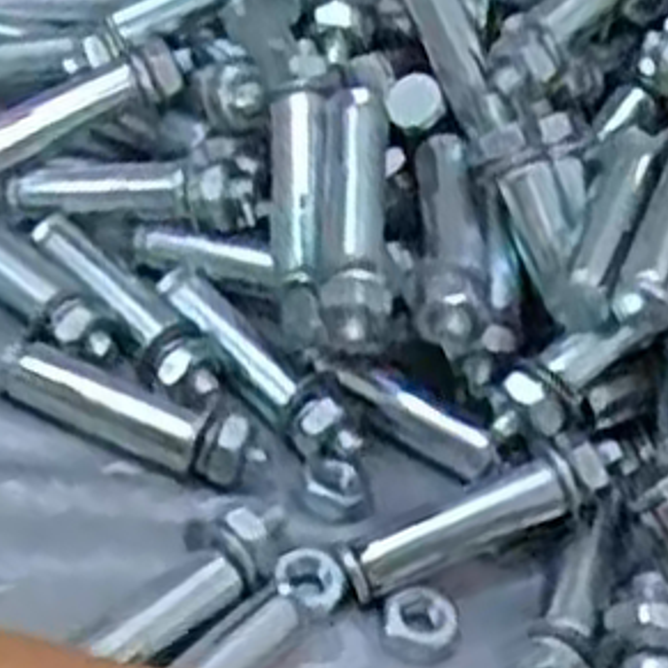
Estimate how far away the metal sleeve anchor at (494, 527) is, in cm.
28.1
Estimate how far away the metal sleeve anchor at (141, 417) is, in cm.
29.6
